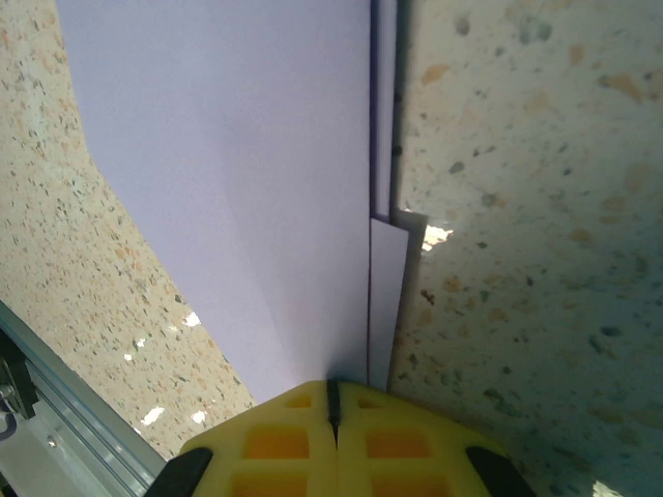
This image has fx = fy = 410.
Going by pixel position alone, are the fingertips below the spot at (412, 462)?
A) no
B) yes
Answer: A
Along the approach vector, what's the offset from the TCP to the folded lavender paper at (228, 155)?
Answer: 1.7 centimetres
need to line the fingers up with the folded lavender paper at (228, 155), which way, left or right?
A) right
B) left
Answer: B
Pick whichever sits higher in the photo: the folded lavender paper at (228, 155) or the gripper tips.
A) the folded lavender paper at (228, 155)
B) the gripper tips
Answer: A
